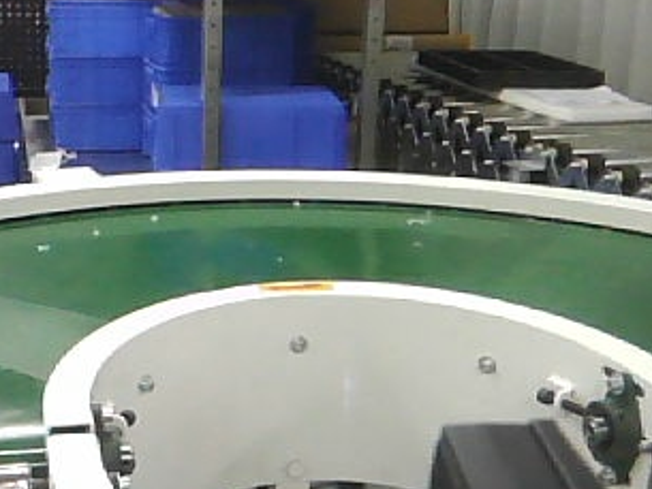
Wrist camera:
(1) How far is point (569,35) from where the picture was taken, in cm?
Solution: 350.8 cm
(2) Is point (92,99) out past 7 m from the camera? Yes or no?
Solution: no
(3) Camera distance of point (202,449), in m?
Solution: 1.139 m
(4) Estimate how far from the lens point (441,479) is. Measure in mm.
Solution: 130 mm
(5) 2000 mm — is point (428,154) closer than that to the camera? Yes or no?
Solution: no
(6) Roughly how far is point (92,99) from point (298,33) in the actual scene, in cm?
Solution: 75.4 cm
